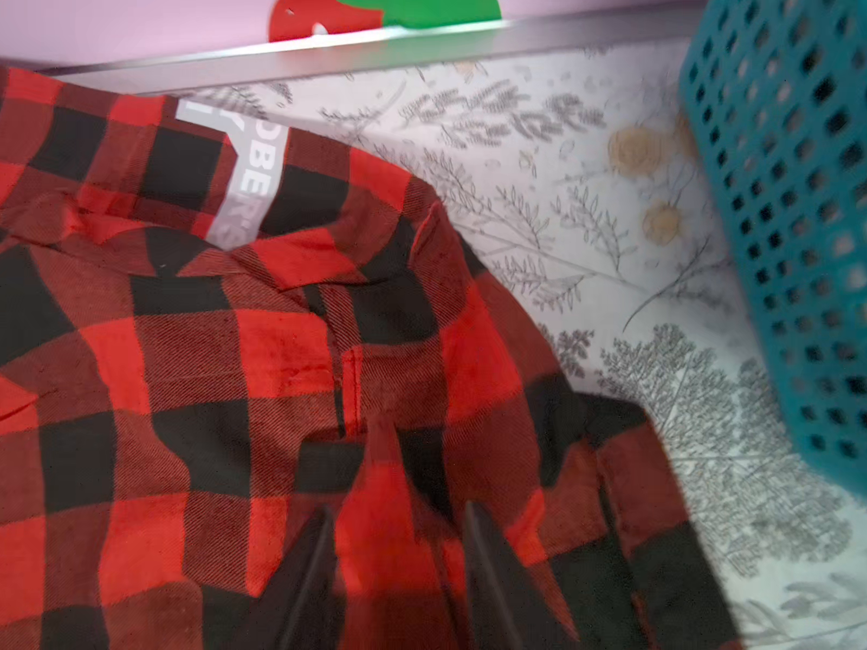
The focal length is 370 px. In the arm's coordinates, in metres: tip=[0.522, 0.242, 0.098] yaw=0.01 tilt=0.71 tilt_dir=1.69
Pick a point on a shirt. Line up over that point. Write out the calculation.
Shirt: pixel (143, 391)
Spot straight below the gripper: (411, 476)
Offset right in the picture: about -0.118 m
Offset up in the picture: about 0.036 m
Picture right, in the arm's axes = (cos(yaw), sin(yaw)) = (cos(0.01), sin(0.01)) = (1.000, 0.010)
Picture up, in the arm's axes = (-sin(yaw), cos(yaw)) = (-0.010, 1.000)
Move = offset right * picture right + offset up * picture up = -0.118 * (1.000, 0.010) + 0.036 * (-0.010, 1.000) = (-0.118, 0.035) m
Goal = tip + move = (0.522, 0.242) + (-0.118, 0.035) = (0.404, 0.277) m
Length of the move = sqrt((-0.118)^2 + 0.035^2) = 0.123 m
Lined up already (within 0.02 m)? 0.123 >= 0.02, so no
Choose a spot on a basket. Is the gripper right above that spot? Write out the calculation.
Basket: pixel (801, 75)
Spot straight below the gripper: (411, 476)
Offset right in the picture: about 0.133 m
Offset up in the picture: about 0.127 m
Picture right, in the arm's axes = (cos(yaw), sin(yaw)) = (cos(0.01), sin(0.01)) = (1.000, 0.010)
Picture up, in the arm's axes = (-sin(yaw), cos(yaw)) = (-0.010, 1.000)
Move = offset right * picture right + offset up * picture up = 0.133 * (1.000, 0.010) + 0.127 * (-0.010, 1.000) = (0.132, 0.128) m
Goal = tip + move = (0.522, 0.242) + (0.132, 0.128) = (0.654, 0.370) m
Length of the move = sqrt(0.132^2 + 0.128^2) = 0.184 m
Lined up (within 0.02 m)? 0.184 >= 0.02, so no
